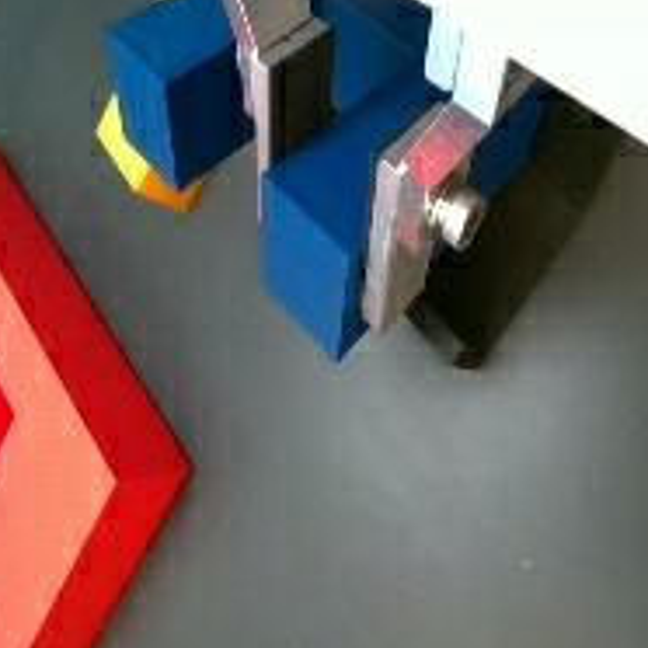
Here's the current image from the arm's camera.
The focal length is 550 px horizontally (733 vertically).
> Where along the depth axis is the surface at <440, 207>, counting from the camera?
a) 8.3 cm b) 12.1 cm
b
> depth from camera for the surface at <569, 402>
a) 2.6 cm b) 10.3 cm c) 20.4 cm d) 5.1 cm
c
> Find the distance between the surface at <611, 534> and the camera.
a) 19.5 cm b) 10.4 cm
a
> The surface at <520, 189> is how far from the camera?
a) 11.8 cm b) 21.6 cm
b
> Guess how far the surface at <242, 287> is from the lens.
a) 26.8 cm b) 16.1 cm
a
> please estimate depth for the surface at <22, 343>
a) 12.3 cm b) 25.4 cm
b
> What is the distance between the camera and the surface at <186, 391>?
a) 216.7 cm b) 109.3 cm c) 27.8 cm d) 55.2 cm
c
